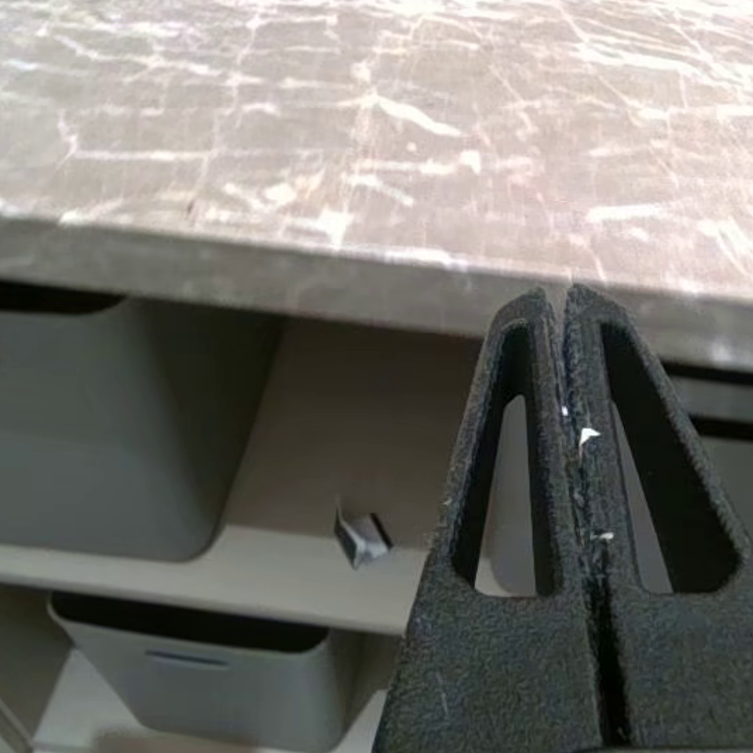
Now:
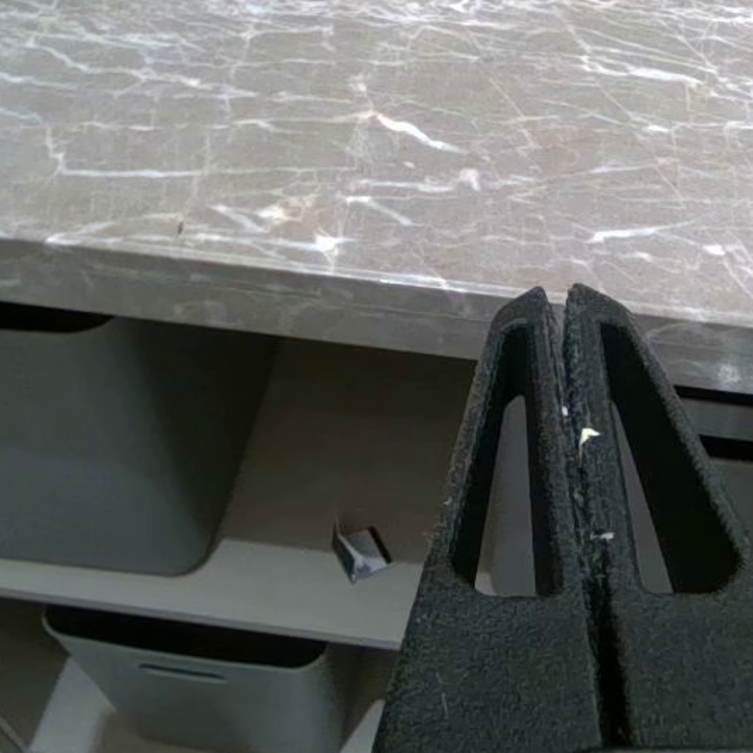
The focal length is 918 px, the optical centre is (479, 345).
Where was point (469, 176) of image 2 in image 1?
[470, 158]
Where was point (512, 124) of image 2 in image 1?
[511, 109]
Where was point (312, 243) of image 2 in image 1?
[318, 222]
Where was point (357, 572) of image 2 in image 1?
[359, 557]
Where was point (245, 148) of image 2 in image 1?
[252, 131]
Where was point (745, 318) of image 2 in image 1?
[737, 292]
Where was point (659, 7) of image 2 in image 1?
out of view
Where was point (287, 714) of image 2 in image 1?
[289, 701]
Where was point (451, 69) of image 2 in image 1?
[452, 57]
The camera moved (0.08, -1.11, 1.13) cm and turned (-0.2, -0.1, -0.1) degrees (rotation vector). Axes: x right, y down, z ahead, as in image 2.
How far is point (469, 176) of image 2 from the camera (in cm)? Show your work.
Same point in image 1: (470, 158)
Lens distortion: small
Without the rotation = (470, 158) rotated by (0.2, 0.1, 0.1) degrees = (472, 155)
Parallax in y = 155 - 176 = -21 px
Pixels from centre = 155 - 345 = -190 px
Depth = (focal length × move down - pixels from centre × move ahead) / parallax = (918 × (-1.11) - (-190) × 1.13) / (-21) = (-1018.98 - (-214.7)) / (-21) = -804.28 / (-21) = 38.3 cm
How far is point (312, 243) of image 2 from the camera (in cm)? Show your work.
Same point in image 1: (318, 222)
Lens distortion: small
Without the rotation = (318, 222) rotated by (0.2, 0.1, 0.1) degrees = (320, 218)
Parallax in y = 218 - 243 = -25 px
Pixels from centre = 218 - 345 = -127 px
Depth = (focal length × move down - pixels from centre × move ahead) / parallax = (918 × (-1.11) - (-127) × 1.13) / (-25) = (-1018.98 - (-143.51)) / (-25) = -875.47 / (-25) = 35.0 cm
